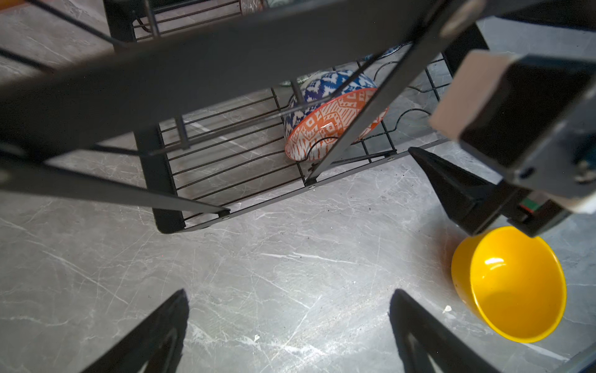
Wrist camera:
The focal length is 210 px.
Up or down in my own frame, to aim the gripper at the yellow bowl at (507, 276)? Down.
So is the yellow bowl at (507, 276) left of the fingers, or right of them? Right.
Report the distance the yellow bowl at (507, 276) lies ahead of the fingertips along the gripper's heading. About 12.0 cm.
